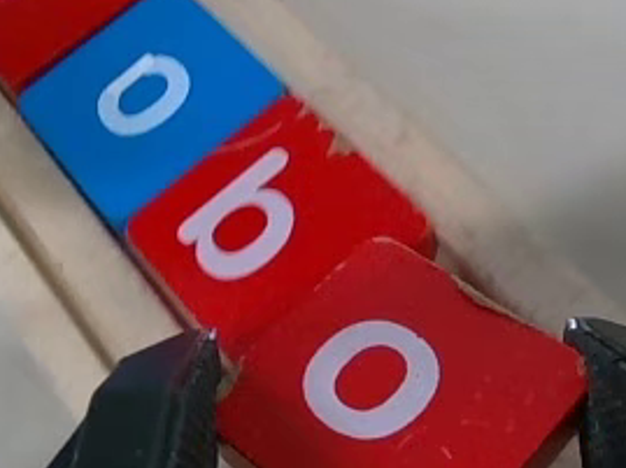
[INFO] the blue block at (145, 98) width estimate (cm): 3.2
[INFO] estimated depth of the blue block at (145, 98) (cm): 13.7
